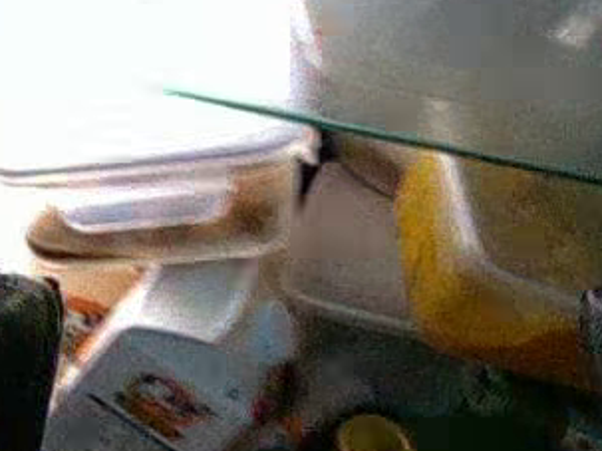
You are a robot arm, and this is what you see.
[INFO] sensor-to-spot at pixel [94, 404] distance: 0.330 meters.
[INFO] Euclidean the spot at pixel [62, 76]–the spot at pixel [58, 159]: 0.031 meters.
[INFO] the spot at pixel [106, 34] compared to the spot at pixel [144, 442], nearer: The spot at pixel [106, 34].
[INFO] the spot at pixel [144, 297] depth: 0.312 meters.
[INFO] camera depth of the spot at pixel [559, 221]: 0.319 meters.
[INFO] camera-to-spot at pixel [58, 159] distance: 0.292 meters.
